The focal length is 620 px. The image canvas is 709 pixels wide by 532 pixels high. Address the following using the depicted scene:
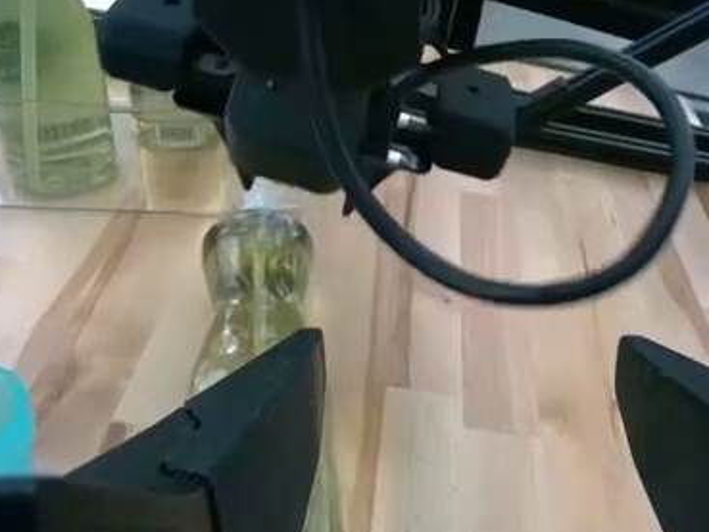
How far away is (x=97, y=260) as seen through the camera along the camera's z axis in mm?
394

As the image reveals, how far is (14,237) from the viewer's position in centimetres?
39.9

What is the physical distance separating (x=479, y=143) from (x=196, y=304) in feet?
0.64

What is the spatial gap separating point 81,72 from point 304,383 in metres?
0.37

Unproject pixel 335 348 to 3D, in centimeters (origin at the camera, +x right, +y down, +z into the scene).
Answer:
(-1.0, 4.7, 36.3)

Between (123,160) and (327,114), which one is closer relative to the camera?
(327,114)

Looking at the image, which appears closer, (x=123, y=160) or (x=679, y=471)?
(x=679, y=471)

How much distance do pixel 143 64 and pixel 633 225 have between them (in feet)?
1.26

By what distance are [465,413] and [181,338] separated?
0.533 feet

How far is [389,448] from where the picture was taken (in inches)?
12.61

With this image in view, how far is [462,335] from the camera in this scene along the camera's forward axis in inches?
14.97

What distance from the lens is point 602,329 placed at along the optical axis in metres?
0.40

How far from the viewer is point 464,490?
1.007ft

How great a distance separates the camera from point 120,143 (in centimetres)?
42.1

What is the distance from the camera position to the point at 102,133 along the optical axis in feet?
1.35

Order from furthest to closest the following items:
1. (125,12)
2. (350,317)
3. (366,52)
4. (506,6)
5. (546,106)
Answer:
(506,6) → (546,106) → (350,317) → (125,12) → (366,52)

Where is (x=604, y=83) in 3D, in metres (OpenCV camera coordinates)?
(0.207, -0.151, 0.491)
